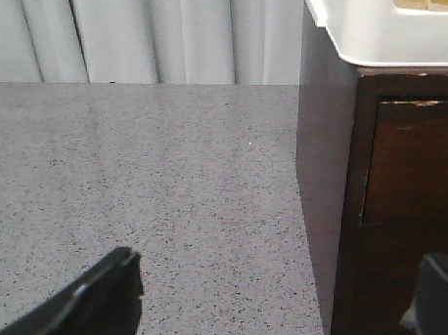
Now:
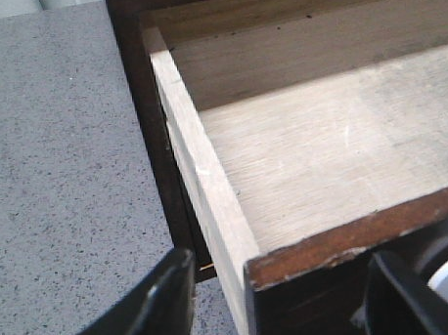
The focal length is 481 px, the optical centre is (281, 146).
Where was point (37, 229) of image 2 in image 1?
[205, 262]
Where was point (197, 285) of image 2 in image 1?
out of view
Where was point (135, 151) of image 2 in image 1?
[295, 217]
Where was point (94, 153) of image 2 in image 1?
[260, 210]
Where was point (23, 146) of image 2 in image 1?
[204, 190]
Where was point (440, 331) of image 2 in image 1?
on the gripper
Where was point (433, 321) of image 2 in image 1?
on the gripper
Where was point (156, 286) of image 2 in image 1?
on the gripper
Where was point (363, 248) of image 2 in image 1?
moved
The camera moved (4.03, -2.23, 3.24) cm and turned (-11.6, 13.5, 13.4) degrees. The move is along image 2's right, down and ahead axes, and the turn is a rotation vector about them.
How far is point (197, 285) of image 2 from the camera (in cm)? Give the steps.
Same point in image 1: out of view, so can't triangulate
Depth by eye ≈ 33.4 cm
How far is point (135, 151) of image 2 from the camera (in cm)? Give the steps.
Same point in image 1: (295, 217)
Lens distortion: small
With the camera's turn undone = (295, 217) rotated by (11.6, -13.5, -13.4) degrees = (186, 128)
Disparity in x = 186 - 135 = 51 px
Pixels from centre = 186 - 281 = -95 px
Depth = (focal length × move right - pixels from centre × move ahead) / disparity = (481 × 4.03 - (-95) × 3.24) / 51 = (1938.43 - (-307.8)) / 51 = 2246.23 / 51 = 44.0 cm
